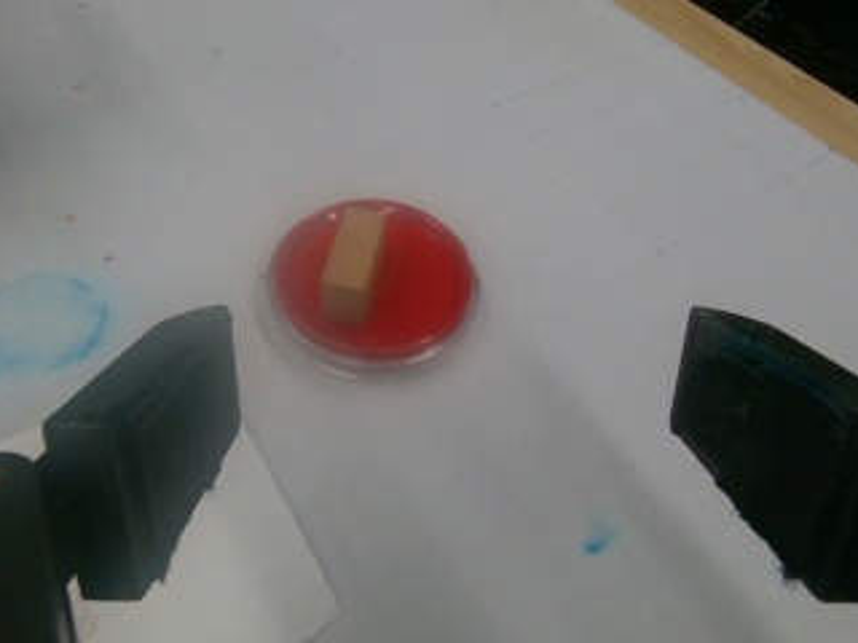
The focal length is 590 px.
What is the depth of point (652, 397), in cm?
22.0
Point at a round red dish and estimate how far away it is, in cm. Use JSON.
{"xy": [427, 277], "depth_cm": 22.4}
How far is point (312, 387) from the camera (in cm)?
20.8
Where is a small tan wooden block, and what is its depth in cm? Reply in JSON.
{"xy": [349, 277], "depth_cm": 19.0}
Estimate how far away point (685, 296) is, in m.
0.251
